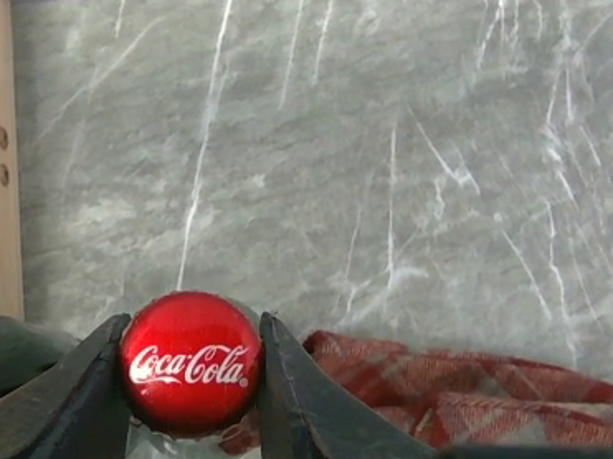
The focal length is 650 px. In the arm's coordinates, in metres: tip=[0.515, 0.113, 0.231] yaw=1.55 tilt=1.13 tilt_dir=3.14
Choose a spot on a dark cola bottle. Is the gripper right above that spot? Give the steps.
Dark cola bottle: pixel (192, 360)
Where the gripper would land: (194, 333)
Offset right in the picture ≈ 0.001 m
Offset up in the picture ≈ -0.009 m
Picture right, in the arm's axes = (cos(yaw), sin(yaw)) = (cos(1.55), sin(1.55)) = (0.021, 1.000)
Picture up, in the arm's axes = (-sin(yaw), cos(yaw)) = (-1.000, 0.021)
Move = offset right × picture right + offset up × picture up = 0.001 × (0.021, 1.000) + (-0.009) × (-1.000, 0.021) = (0.009, 0.001) m
Target = tip + move = (0.515, 0.113) + (0.009, 0.001) = (0.524, 0.114) m
Length of the move = √(0.009² + 0.001²) = 0.009 m
Lined up (within 0.02 m)? 0.009 < 0.02, so yes
